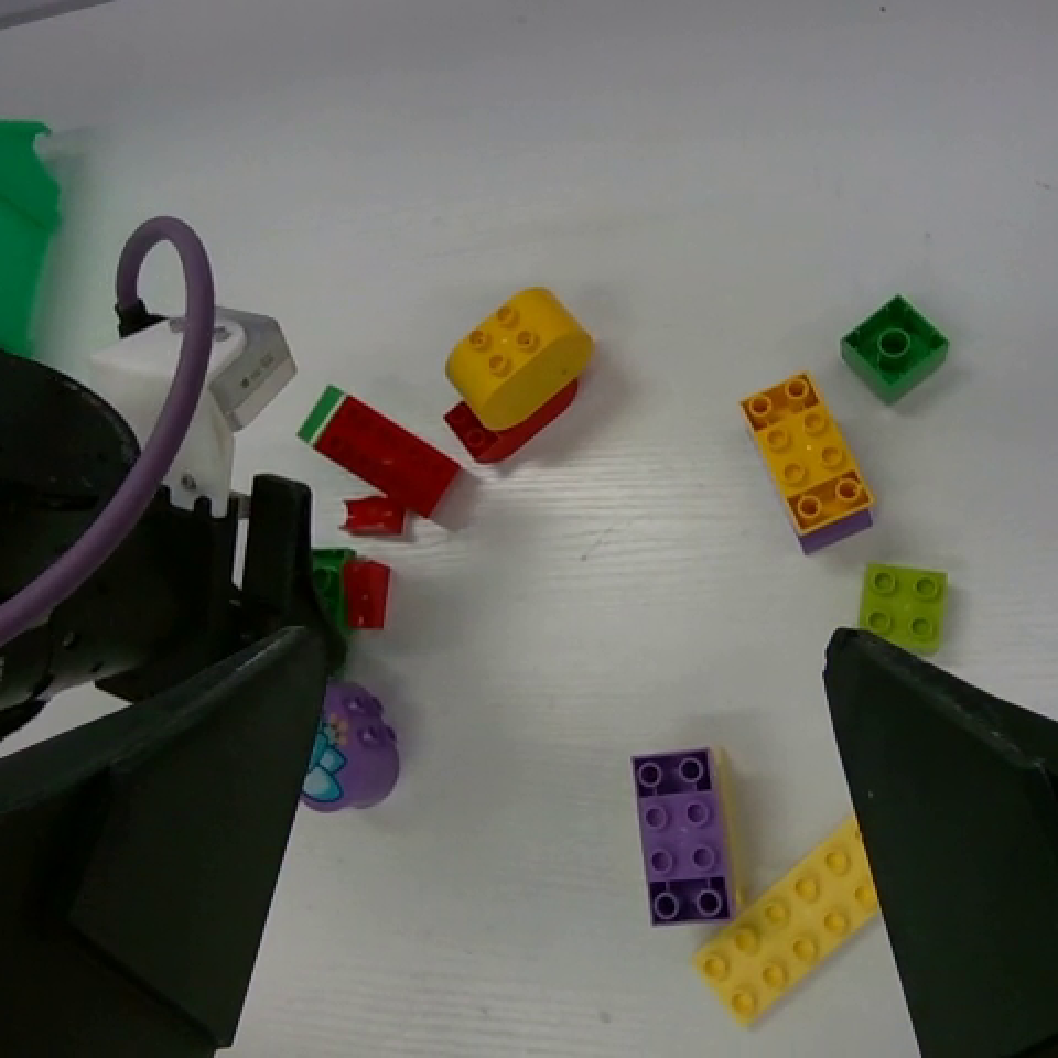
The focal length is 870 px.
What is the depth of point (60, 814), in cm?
7.7
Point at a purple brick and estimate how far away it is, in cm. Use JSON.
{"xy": [854, 523], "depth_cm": 35.8}
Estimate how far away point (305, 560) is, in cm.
35.0
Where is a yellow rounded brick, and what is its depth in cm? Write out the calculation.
Pixel: (512, 364)
Edge pixels: (467, 403), (569, 315)
Apparent span = √((569 − 467)² + (403 − 315)²) = 135 px
Real span ≈ 5.9 cm
Distance from the camera = focal length × real span / apparent span = 870 × 5.9 / 135 = 38.0 cm
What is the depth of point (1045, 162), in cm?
38.5
